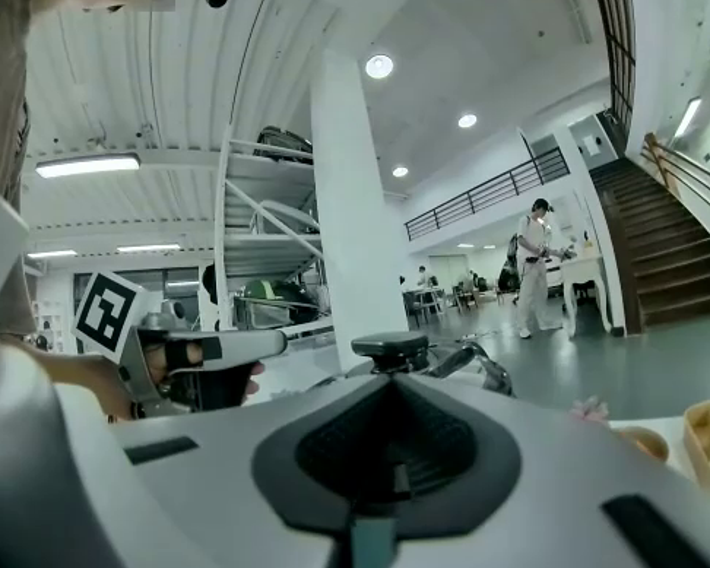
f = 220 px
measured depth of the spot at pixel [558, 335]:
175.5 centimetres
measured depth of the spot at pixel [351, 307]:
85.3 centimetres
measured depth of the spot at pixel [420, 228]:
736.3 centimetres
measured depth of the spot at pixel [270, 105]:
161.5 centimetres
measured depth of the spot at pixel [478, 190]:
559.8 centimetres
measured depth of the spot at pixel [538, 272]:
202.3 centimetres
